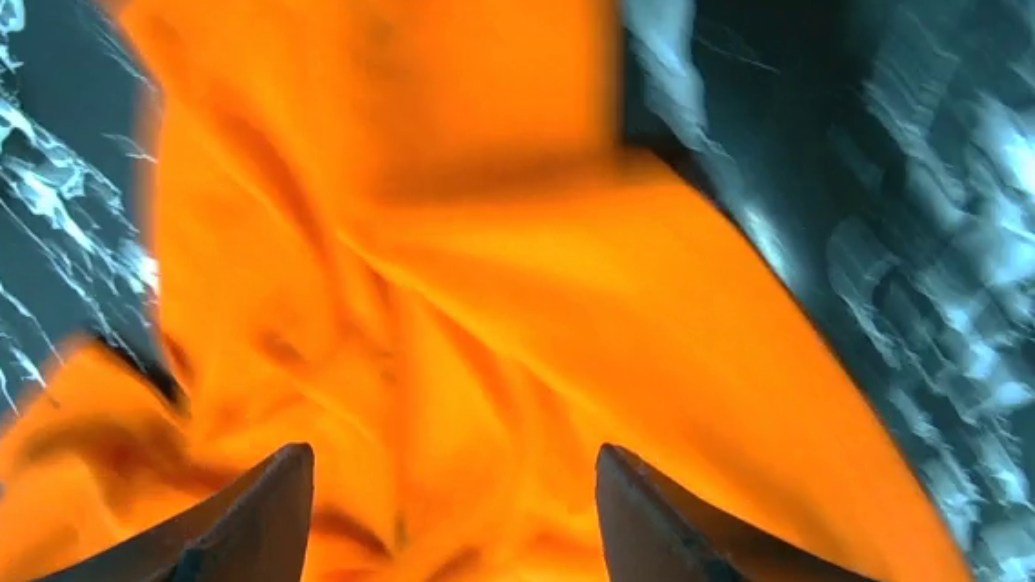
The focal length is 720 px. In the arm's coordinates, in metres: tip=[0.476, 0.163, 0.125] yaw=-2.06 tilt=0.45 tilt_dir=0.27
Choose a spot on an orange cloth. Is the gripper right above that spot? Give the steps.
Orange cloth: pixel (426, 279)
Going straight down, the gripper lands at: (550, 276)
Error right in the picture ≈ -0.040 m
Error up in the picture ≈ -0.003 m
Picture right, in the arm's axes = (cos(yaw), sin(yaw)) = (cos(-2.06), sin(-2.06)) = (-0.470, -0.883)
Picture up, in the arm's axes = (-sin(yaw), cos(yaw)) = (0.883, -0.470)
Move = error right * picture right + error up * picture up = -0.040 * (-0.470, -0.883) + (-0.003) * (0.883, -0.470) = (0.016, 0.037) m
Goal = tip + move = (0.476, 0.163) + (0.016, 0.037) = (0.492, 0.200) m
Length of the move = sqrt(0.016^2 + 0.037^2) = 0.040 m
Lined up (within 0.02 m)? 0.040 >= 0.02, so no
